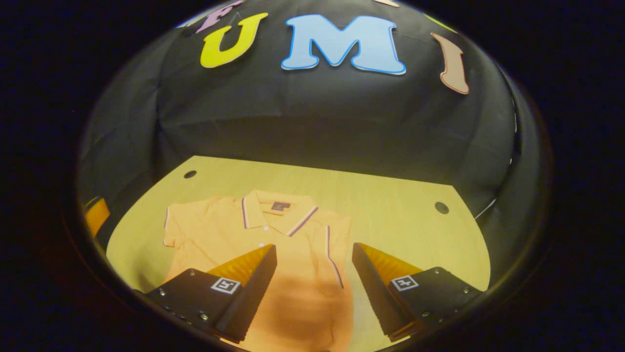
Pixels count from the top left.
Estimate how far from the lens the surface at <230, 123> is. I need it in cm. 46.4 cm
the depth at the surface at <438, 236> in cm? 25.5 cm
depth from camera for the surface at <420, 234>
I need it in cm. 26.9 cm
